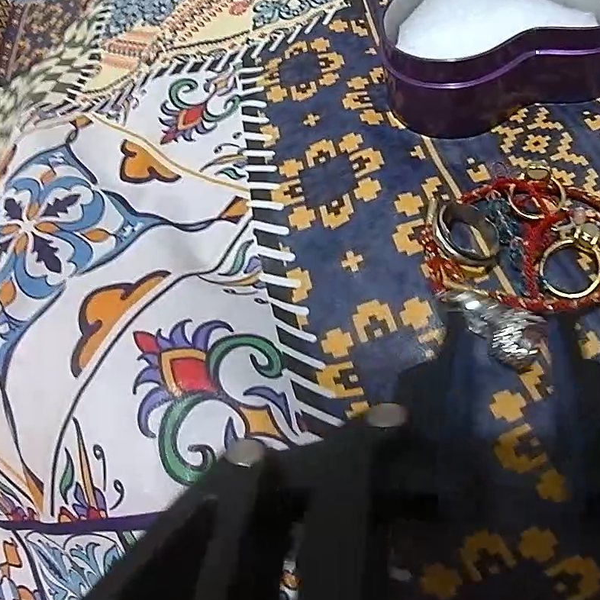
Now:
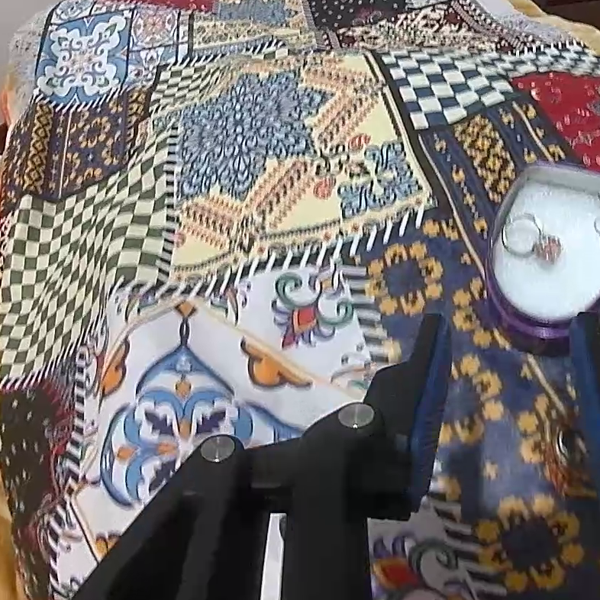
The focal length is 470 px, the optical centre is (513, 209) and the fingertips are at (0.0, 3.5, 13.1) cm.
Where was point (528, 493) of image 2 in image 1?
[398, 297]
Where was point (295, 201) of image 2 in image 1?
[209, 19]
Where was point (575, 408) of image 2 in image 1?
[474, 193]
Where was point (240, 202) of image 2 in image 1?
[157, 28]
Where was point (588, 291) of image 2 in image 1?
[492, 40]
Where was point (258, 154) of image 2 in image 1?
out of view
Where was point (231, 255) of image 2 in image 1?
[136, 71]
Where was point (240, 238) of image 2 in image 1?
[147, 54]
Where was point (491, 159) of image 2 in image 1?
out of view
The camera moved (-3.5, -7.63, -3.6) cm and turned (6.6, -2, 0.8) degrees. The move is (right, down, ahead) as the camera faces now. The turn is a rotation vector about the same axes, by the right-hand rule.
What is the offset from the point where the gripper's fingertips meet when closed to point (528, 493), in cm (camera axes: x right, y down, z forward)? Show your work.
Match in image 1: (398, 297)
Lens distortion: too large to triangulate
Depth: about 16.7 cm
Right of the camera: about 0.6 cm
Down from the camera: about 11.6 cm
Offset = (right, down, depth) - fingertips = (0.6, 11.6, 16.7) - (0.0, 3.5, 13.1) = (0.6, 8.1, 3.6) cm
Would closing now pinch that exact spot? no
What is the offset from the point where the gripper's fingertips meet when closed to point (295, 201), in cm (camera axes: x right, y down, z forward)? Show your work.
Match in image 1: (209, 19)
Lens distortion: too large to triangulate
Depth: about 26.5 cm
Right of the camera: about -13.3 cm
Down from the camera: about -0.5 cm
Offset = (right, down, depth) - fingertips = (-13.3, -0.5, 26.5) - (0.0, 3.5, 13.1) = (-13.3, -4.0, 13.4) cm
Would closing now pinch that exact spot? no
